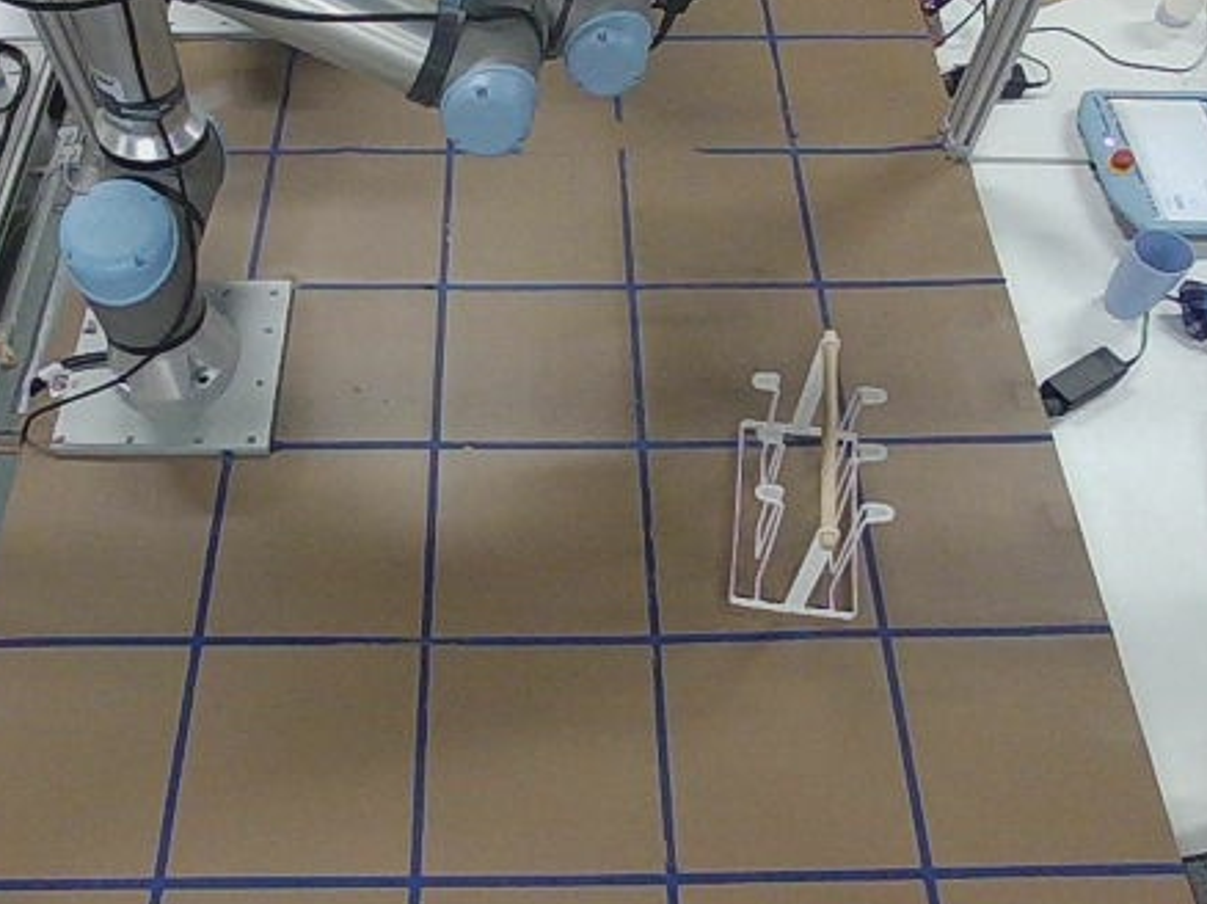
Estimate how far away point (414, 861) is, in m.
0.955
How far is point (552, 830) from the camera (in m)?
0.966
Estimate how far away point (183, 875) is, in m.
0.950
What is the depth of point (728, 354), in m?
1.240
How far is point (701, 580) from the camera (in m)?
1.095
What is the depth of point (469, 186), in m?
1.386
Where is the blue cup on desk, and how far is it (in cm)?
(1153, 263), 130.6 cm
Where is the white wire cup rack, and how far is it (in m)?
(795, 478), 1.152 m
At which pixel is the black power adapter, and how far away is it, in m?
(1095, 373), 1.293 m
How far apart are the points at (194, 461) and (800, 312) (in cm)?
75.6
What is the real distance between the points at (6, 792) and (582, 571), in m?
0.611
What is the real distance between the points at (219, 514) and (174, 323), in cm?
21.3
